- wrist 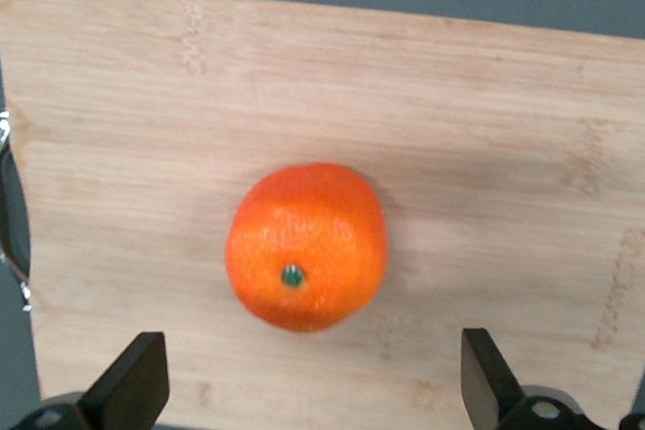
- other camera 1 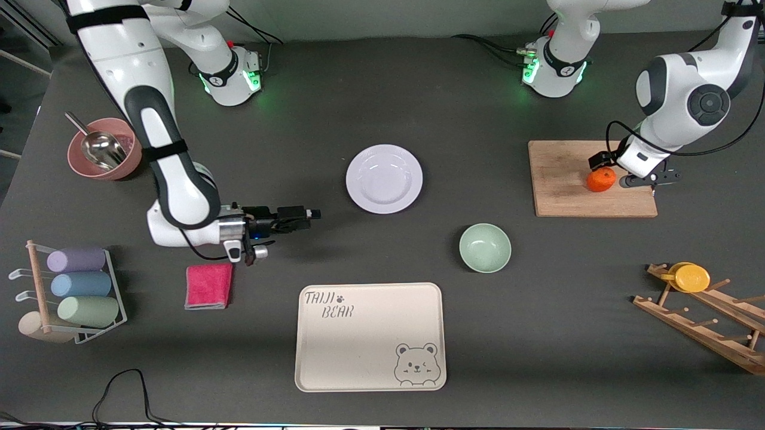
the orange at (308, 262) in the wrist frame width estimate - 66 mm
